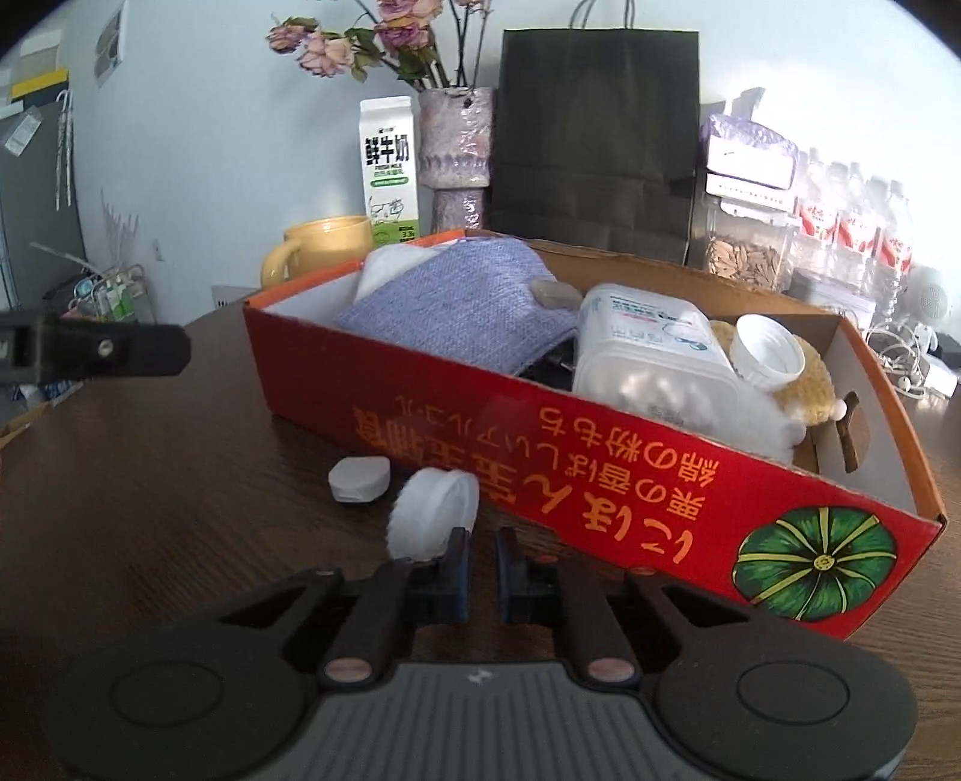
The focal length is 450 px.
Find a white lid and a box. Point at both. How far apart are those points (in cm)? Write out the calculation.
White lid: pixel (361, 478), depth ≈ 18.9 cm
Box: pixel (635, 492), depth ≈ 13.9 cm
Difference across the image ≈ 10.2 cm
Depth difference = 18.9 - 13.9 = 5.0 cm
Total distance = √(difference across the image² + depth difference²) = √(10.2² + 5.0²) = 11.4 cm
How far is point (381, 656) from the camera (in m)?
0.060
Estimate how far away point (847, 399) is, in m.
0.197
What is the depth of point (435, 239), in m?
0.341
